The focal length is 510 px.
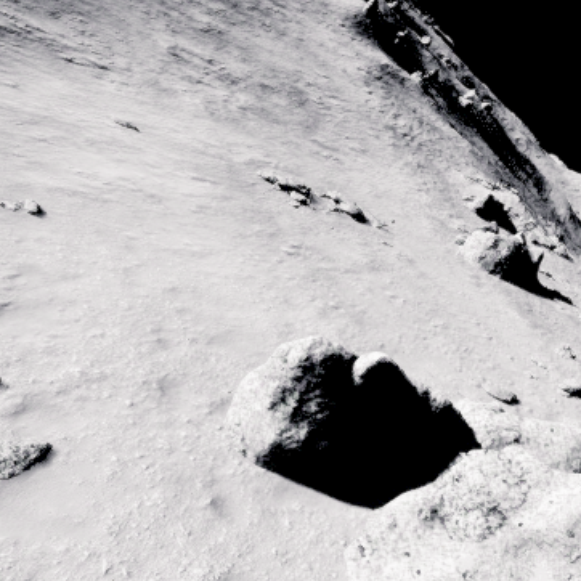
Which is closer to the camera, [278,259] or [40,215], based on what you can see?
[40,215]

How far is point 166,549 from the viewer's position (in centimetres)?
660

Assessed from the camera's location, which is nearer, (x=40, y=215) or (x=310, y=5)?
(x=40, y=215)

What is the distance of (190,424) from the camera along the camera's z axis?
8910 mm

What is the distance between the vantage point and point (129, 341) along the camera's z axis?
10534 millimetres

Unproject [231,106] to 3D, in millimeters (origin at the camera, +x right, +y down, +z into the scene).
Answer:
(-3662, -12133, 38237)

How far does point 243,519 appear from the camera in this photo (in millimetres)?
7392

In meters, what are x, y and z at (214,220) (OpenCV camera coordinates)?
(-2.46, -2.22, 18.54)

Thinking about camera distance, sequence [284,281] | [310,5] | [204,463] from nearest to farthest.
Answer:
[204,463] → [284,281] → [310,5]

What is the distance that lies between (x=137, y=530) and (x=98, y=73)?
90.4 feet

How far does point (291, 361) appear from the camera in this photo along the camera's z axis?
817 cm

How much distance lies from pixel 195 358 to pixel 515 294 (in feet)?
69.3

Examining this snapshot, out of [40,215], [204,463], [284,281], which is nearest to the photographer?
[204,463]

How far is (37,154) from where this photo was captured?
17349 mm

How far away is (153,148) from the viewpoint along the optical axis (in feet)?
76.0

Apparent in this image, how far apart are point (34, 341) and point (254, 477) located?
4.59 metres

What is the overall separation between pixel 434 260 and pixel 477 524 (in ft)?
65.8

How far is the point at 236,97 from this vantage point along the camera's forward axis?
41.4 meters

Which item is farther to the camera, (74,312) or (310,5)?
(310,5)

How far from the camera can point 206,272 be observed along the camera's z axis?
1462cm

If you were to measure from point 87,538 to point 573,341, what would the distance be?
869 inches

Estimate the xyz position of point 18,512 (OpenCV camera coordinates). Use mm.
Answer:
(-3359, 2808, 6508)

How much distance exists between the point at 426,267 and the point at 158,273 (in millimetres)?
14391
